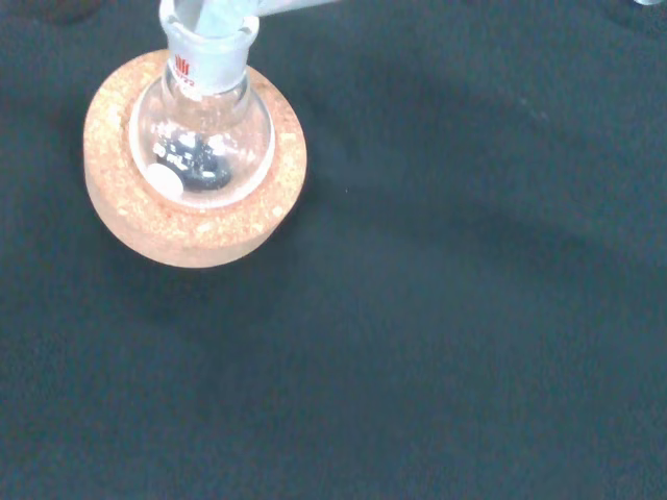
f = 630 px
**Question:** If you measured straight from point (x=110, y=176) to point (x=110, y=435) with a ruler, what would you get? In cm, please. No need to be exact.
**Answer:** 9 cm or so.

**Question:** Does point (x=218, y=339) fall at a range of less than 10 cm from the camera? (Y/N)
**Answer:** N

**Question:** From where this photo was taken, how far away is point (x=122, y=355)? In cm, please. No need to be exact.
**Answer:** Approximately 23 cm.

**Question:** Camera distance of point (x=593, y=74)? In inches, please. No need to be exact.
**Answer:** The camera is 14 in from point (x=593, y=74).

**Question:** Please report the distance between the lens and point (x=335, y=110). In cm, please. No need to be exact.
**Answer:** It's about 29 cm away.

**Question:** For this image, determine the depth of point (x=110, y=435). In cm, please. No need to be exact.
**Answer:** Depth: 22 cm.

